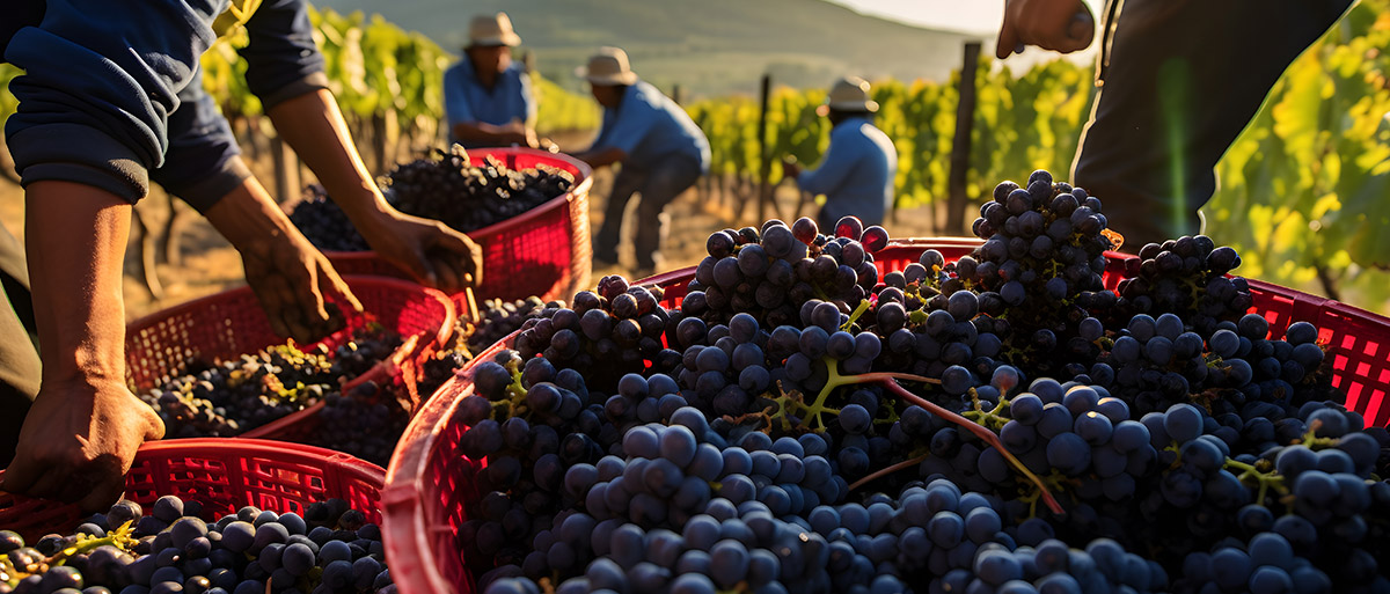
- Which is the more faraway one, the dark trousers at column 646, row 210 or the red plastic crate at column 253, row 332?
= dark trousers
